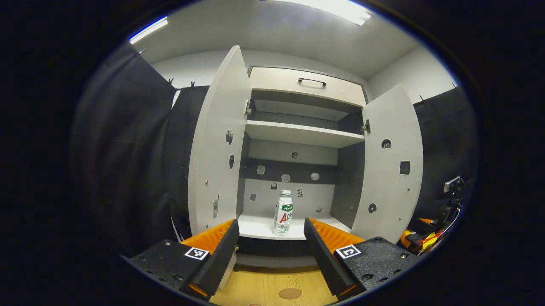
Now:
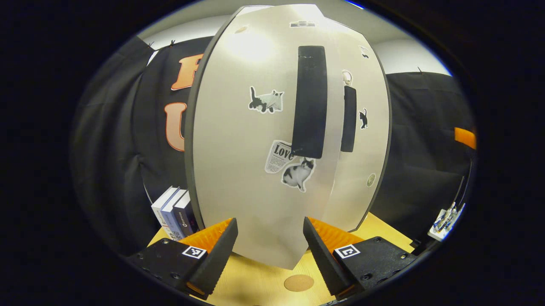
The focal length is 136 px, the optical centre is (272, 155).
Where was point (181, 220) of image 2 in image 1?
hidden
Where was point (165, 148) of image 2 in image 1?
hidden
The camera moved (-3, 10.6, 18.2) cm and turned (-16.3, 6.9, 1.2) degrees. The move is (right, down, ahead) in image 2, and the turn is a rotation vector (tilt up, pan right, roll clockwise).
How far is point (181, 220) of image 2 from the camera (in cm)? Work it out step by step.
Same point in image 1: hidden, so can't triangulate
Estimated depth ≈ 27.5 cm
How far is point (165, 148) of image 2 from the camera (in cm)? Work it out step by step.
Same point in image 1: hidden, so can't triangulate
Estimated depth ≈ 60.6 cm
